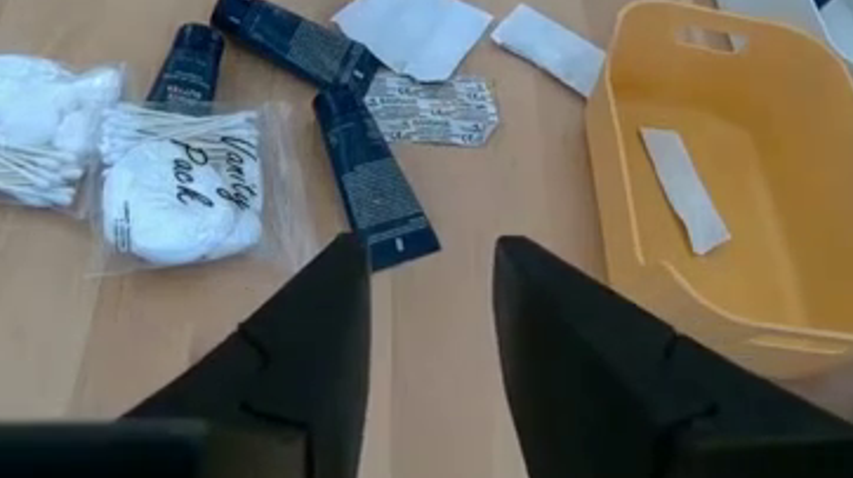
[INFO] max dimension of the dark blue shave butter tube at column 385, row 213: 103 millimetres
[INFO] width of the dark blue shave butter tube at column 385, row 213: 34 millimetres
